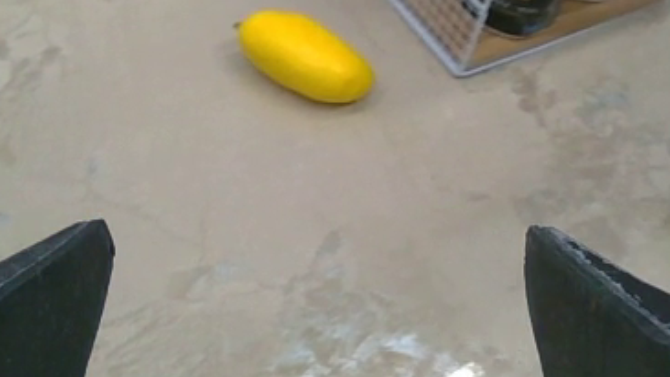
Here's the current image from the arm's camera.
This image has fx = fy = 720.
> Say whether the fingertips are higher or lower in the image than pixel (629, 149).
Lower.
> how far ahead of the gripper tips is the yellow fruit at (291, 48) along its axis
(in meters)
0.352 m.
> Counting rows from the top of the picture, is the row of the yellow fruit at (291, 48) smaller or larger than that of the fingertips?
Smaller.
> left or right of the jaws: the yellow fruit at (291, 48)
Left.
